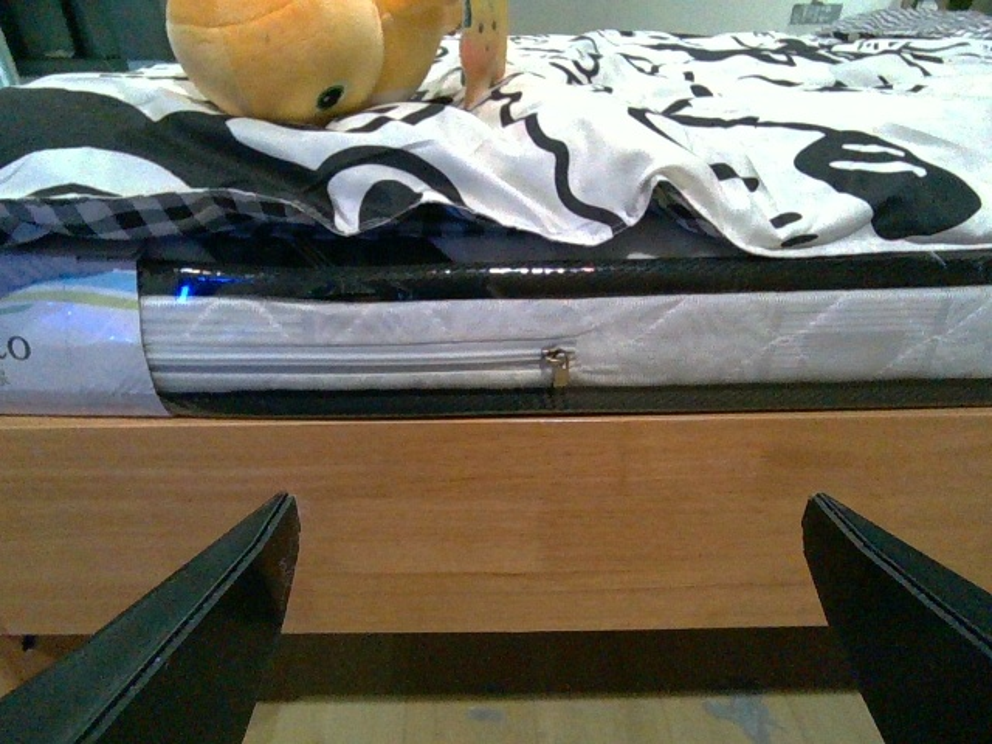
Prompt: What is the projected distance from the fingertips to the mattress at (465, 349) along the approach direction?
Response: about 18.8cm

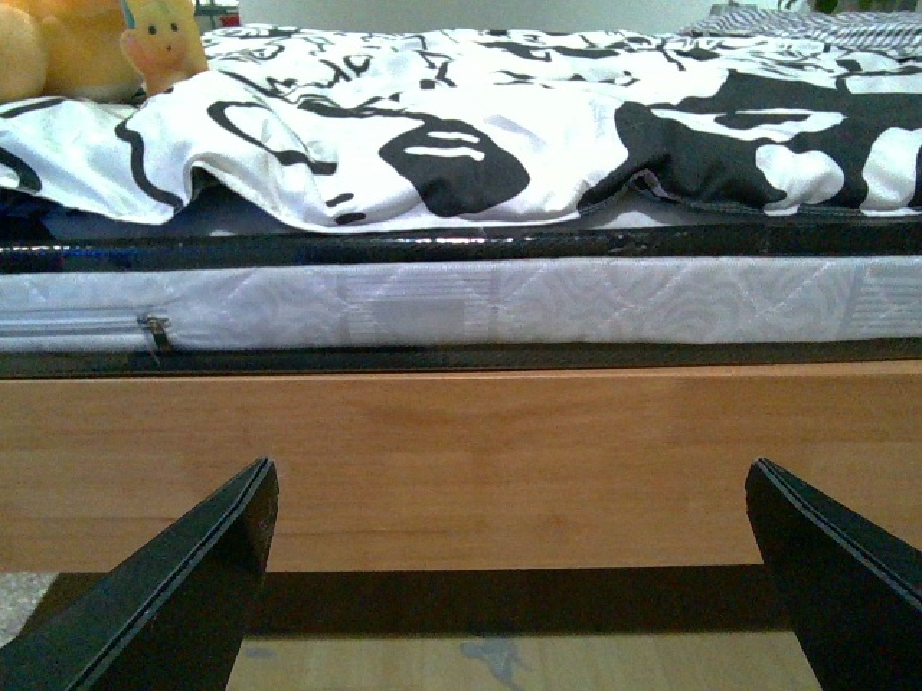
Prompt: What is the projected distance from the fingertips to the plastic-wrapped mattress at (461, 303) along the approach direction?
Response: about 20.6cm

